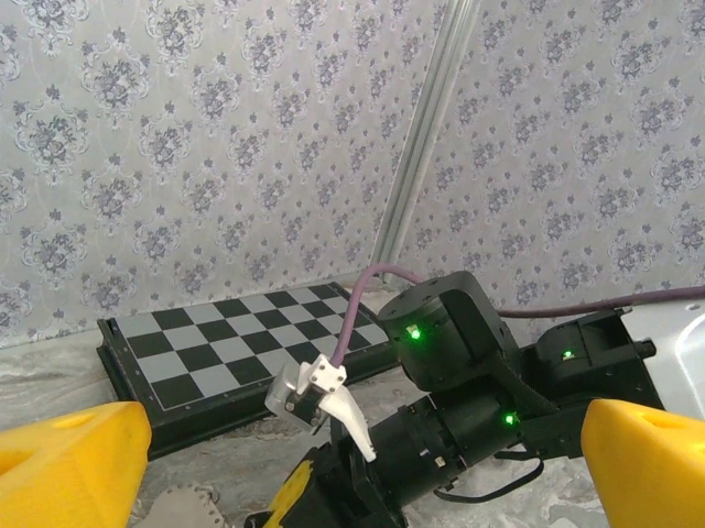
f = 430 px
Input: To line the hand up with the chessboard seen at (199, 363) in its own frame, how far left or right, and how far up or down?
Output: 178 mm left and 230 mm down
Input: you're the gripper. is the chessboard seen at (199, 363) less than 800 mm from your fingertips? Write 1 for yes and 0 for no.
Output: 1
